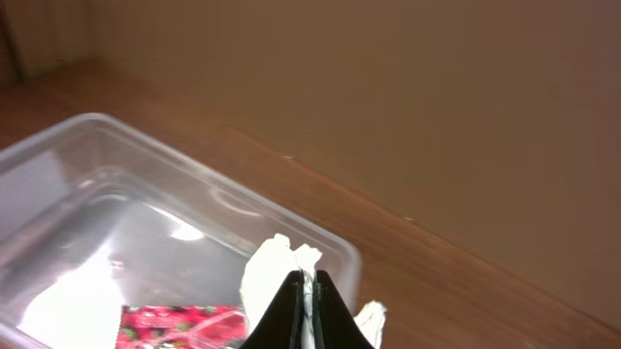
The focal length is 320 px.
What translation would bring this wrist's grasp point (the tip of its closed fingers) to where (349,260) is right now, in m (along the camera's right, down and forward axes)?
(0.038, 0.048, 0.208)

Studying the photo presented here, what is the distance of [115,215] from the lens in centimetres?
36.4

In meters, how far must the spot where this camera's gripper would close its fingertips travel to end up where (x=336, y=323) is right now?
0.033

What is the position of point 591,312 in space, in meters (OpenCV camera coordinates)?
(0.445, 0.218, 0.495)

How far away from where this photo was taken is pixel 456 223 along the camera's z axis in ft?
1.575

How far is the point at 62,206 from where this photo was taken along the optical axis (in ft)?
1.134

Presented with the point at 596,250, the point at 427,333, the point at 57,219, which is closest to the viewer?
the point at 57,219

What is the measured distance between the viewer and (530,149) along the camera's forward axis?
0.375 metres

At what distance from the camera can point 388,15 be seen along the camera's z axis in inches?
13.42

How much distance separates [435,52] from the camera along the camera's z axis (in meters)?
0.348

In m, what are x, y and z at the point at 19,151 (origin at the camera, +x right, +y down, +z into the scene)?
(-0.257, -0.021, 0.275)

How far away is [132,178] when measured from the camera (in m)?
0.390

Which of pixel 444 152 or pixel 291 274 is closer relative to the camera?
pixel 291 274

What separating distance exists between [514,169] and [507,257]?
169mm

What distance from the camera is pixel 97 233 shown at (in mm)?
345

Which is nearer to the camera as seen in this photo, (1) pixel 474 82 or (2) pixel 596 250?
(1) pixel 474 82

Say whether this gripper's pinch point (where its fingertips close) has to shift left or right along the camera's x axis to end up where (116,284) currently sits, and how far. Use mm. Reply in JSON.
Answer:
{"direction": "left", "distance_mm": 196}

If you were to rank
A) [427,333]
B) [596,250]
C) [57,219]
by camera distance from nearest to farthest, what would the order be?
[57,219] < [427,333] < [596,250]

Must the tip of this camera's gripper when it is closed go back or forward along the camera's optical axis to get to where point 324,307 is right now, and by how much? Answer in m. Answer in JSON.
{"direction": "back", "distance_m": 0.026}

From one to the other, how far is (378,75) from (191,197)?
0.878 ft

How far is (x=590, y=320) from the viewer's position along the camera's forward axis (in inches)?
19.26

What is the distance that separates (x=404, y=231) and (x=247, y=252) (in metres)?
0.250

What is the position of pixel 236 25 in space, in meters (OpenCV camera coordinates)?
(-0.097, -0.195, 0.408)

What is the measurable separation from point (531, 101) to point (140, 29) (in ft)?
1.738

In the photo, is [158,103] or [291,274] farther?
[158,103]

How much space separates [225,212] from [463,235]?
0.364 metres

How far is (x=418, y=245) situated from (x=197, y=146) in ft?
1.216
